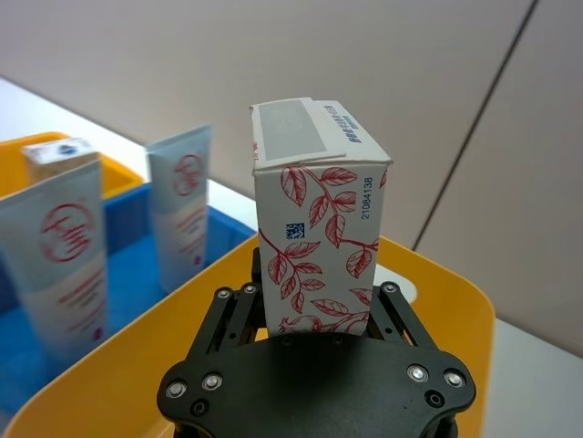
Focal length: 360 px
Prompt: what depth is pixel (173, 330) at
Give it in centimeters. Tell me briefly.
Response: In camera coordinates, pixel (173, 330) has a depth of 24.0 centimeters.

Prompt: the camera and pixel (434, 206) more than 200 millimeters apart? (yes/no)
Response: yes

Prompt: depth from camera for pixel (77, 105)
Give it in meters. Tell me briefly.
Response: The depth of pixel (77, 105) is 0.674 meters.

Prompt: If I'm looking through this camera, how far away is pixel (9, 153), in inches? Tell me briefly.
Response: Seen from the camera, pixel (9, 153) lies at a depth of 16.6 inches.

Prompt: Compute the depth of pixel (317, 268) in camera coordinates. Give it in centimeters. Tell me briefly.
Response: Relative to the camera, pixel (317, 268) sits at a depth of 11.0 centimeters.

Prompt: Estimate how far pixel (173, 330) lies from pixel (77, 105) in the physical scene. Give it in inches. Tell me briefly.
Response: The estimated distance from pixel (173, 330) to pixel (77, 105) is 24.2 inches.

